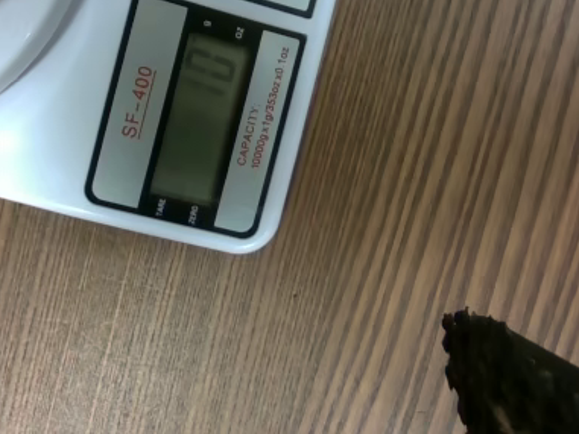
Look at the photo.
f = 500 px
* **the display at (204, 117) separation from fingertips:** 0.076 metres
